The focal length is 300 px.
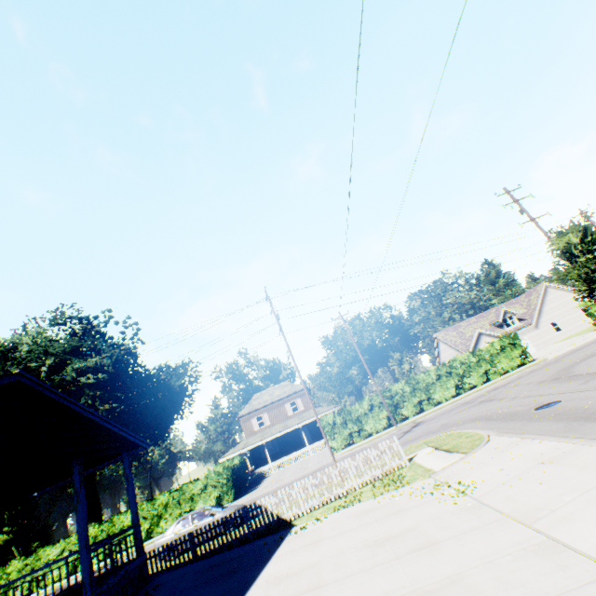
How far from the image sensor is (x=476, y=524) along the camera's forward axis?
251 inches

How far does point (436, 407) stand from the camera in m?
28.0

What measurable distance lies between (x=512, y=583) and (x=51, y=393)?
11.1 m

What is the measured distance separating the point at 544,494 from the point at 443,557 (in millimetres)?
2778

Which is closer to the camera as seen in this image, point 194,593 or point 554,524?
point 554,524

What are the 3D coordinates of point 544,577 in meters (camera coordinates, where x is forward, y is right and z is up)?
(4.30, 3.55, -4.04)

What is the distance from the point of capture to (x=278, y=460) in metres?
36.9

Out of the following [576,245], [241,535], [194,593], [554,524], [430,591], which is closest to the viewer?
[430,591]

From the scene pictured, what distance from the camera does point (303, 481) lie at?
13.4m

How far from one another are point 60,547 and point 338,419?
26.5 meters

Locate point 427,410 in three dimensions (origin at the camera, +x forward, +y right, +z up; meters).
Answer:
(28.58, 12.46, -10.76)

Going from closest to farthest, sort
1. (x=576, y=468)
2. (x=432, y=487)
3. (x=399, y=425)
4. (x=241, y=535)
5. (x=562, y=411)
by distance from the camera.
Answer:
(x=576, y=468) < (x=432, y=487) < (x=562, y=411) < (x=241, y=535) < (x=399, y=425)

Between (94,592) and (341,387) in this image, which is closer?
(94,592)

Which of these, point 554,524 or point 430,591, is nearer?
point 430,591

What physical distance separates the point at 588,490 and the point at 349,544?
17.4 ft

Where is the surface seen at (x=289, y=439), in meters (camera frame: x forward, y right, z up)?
(39.94, -1.19, -18.91)

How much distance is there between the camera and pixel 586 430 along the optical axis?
8.64m

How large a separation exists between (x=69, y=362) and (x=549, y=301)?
73854mm

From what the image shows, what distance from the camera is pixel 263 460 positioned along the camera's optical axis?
3919 cm

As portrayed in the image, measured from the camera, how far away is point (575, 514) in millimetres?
5383

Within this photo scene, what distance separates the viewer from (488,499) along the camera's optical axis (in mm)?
7320

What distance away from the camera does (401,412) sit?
28734 mm

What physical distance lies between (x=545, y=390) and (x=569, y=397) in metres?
3.48
